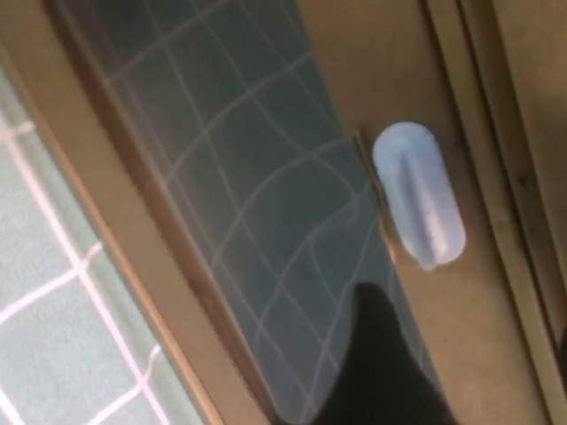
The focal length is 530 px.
I want to know how far point 350,65 is from the camera. I need it in inches. Leave out the unit.
5
Along the viewing direction, how far away is point 99,221 in inches? Leave out the unit.
8
camera-to-point 488,251 minus camera-to-point 419,380 in inches? Leave out the unit.
3
Point 345,383 vs point 406,59, which is nearer the lens?
point 345,383
Between point 488,251 and point 419,380, what's the distance in inches? Leave out the unit.
3
For this image, is point 75,173 less than 10 inches away from the camera?
Yep.
